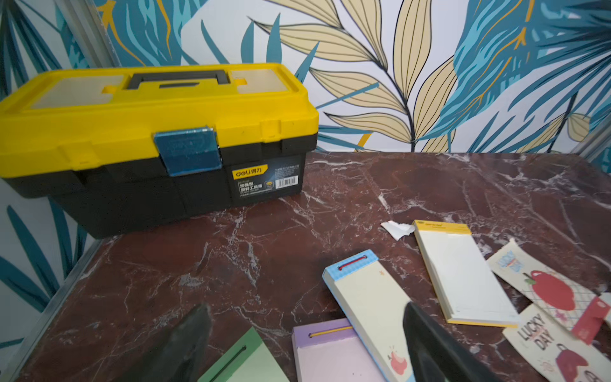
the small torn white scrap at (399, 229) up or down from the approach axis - down
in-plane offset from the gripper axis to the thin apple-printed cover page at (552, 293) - 35.5 cm to the right; 17.4 cm down
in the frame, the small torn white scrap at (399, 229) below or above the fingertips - above
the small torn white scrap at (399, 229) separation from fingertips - 32.4 cm
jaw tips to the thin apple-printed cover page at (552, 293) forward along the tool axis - 14.7 cm
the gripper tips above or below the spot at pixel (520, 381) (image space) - above
